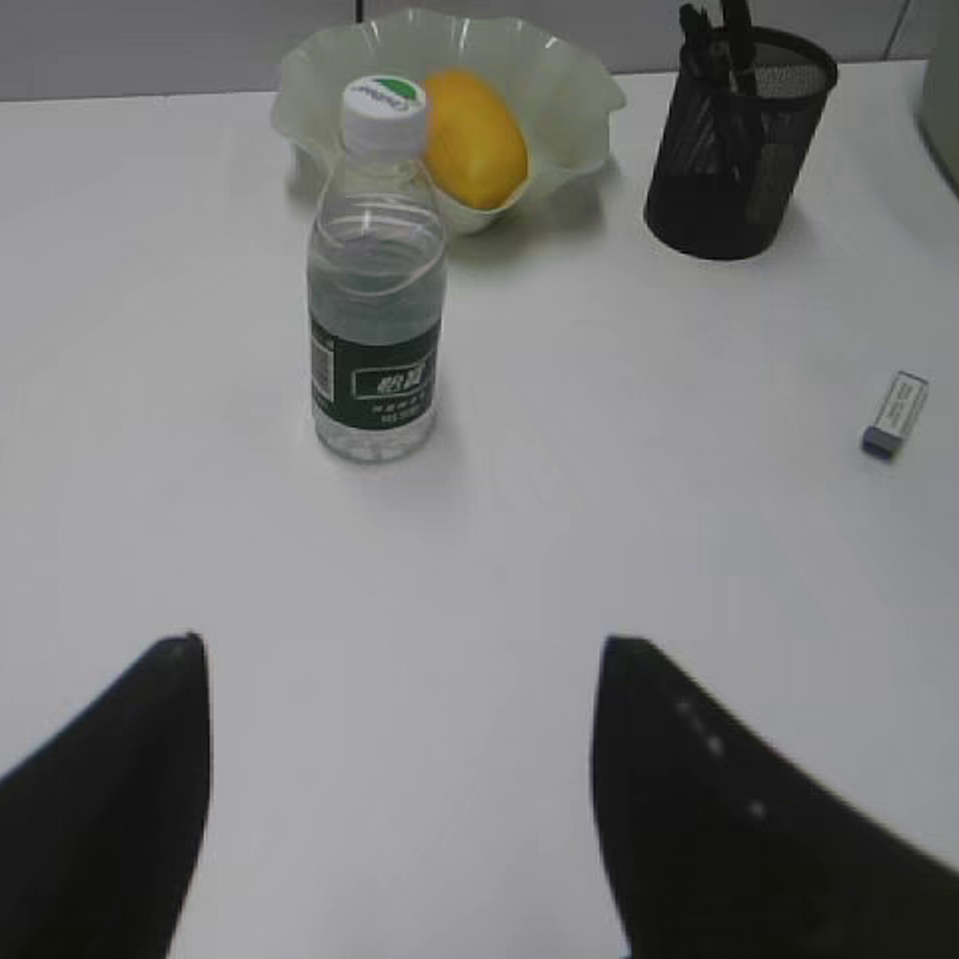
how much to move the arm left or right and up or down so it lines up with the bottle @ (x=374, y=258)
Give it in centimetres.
0.6 cm to the left / 0.6 cm up.

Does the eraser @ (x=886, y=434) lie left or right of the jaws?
Right.

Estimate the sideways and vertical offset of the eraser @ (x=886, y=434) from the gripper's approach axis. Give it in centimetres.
23.4 cm to the right / 8.8 cm down.

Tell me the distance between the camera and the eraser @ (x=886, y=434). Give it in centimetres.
46.7 cm.

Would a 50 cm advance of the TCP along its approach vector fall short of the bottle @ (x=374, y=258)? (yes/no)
No.

